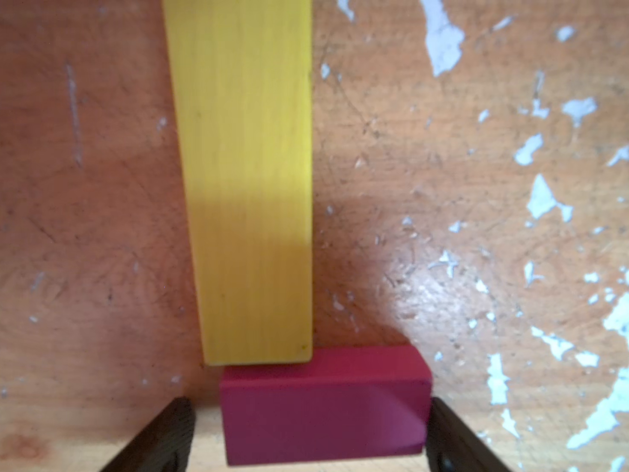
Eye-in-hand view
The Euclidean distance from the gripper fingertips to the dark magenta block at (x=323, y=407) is 18 millimeters.
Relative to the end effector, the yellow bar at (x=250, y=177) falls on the left.
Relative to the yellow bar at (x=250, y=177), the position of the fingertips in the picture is lower.
